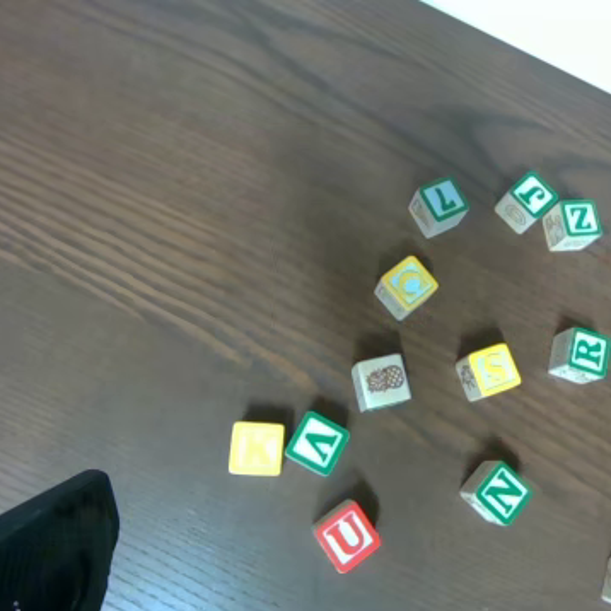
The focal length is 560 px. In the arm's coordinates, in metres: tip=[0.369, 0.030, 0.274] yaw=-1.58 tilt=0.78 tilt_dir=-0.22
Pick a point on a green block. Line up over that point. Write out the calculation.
Green block: pixel (320, 441)
Going straight down, the gripper lands at: (292, 486)
Gap right in the image ≈ 0.013 m
Gap up in the image ≈ 0.027 m
Image right, in the arm's axes = (cos(yaw), sin(yaw)) = (cos(-1.58), sin(-1.58)) = (-0.009, -1.000)
Image up, in the arm's axes = (-sin(yaw), cos(yaw)) = (1.000, -0.009)
Move = gap right * image right + gap up * image up = 0.013 * (-0.009, -1.000) + 0.027 * (1.000, -0.009) = (0.027, -0.013) m
New position = tip + move = (0.369, 0.030) + (0.027, -0.013) = (0.396, 0.017) m
Distance to move = sqrt(0.027^2 + (-0.013)^2) = 0.030 m
Lined up before moving (within 0.02 m)? 0.030 >= 0.02, so no
